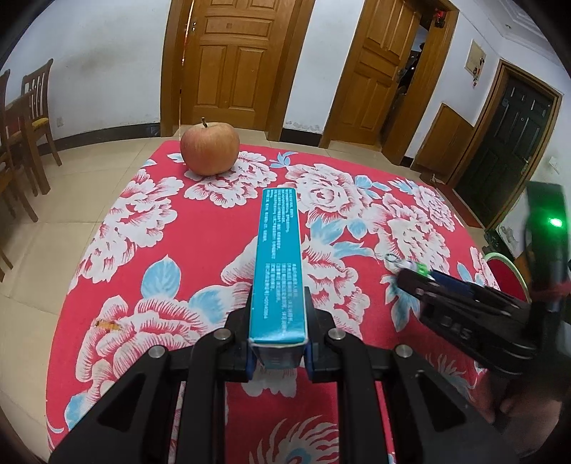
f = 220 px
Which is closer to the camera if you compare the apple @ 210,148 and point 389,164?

the apple @ 210,148

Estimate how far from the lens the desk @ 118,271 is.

roughly 13.7 centimetres

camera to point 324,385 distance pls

roughly 11.7 centimetres

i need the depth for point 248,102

roughly 159.6 centimetres

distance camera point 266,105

roughly 161.5 centimetres

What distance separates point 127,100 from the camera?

roughly 112.9 centimetres

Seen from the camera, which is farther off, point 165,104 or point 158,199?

point 165,104

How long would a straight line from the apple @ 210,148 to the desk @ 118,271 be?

roughly 15.2 centimetres

